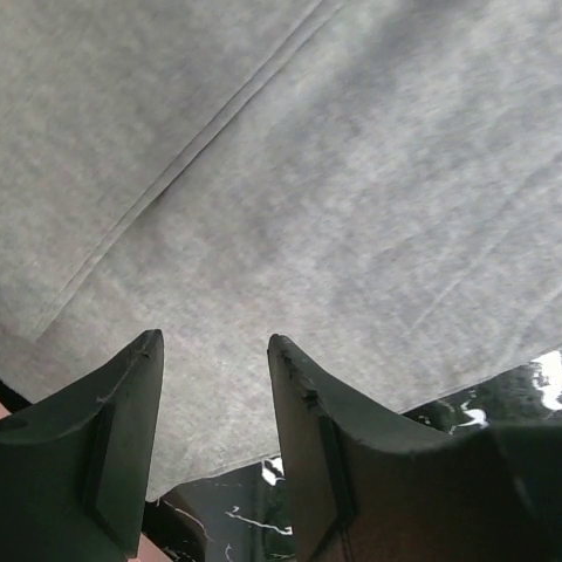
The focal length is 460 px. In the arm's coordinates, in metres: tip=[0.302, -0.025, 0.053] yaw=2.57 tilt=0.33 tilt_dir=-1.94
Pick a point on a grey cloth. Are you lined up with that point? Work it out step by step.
Grey cloth: pixel (375, 166)
Spot straight below the gripper: (224, 276)
Error right in the picture ≈ 0.052 m
Error up in the picture ≈ 0.048 m
Picture right, in the arm's axes = (cos(yaw), sin(yaw)) = (cos(2.57), sin(2.57)) = (-0.841, 0.541)
Picture up, in the arm's axes = (-sin(yaw), cos(yaw)) = (-0.541, -0.841)
Move = error right * picture right + error up * picture up = 0.052 * (-0.841, 0.541) + 0.048 * (-0.541, -0.841) = (-0.070, -0.012) m
Goal = tip + move = (0.302, -0.025) + (-0.070, -0.012) = (0.232, -0.037) m
Distance to move = sqrt((-0.070)^2 + (-0.012)^2) = 0.071 m
Lined up (within 0.02 m)? 0.071 >= 0.02, so no
